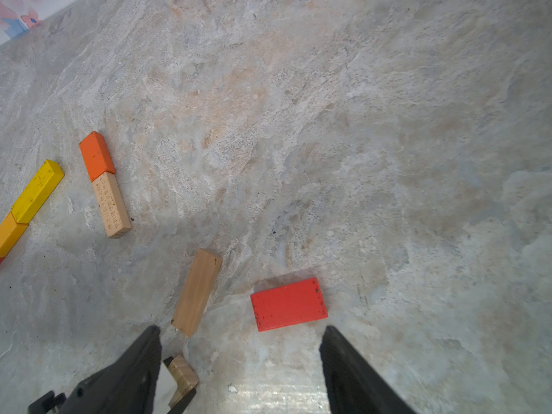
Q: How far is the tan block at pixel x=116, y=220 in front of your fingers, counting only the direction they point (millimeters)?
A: About 173 mm.
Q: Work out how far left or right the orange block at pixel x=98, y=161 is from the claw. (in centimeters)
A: Left by 18.7 cm.
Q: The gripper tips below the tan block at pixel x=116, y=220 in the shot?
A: Yes.
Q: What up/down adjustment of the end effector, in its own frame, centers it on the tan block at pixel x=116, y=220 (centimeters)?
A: Down by 4.7 cm.
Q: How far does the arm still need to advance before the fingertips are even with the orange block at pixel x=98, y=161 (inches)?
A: About 8.8 in.
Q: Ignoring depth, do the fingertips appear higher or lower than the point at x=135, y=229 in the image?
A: Lower.
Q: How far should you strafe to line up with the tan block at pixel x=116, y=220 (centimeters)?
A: Left by 15.0 cm.
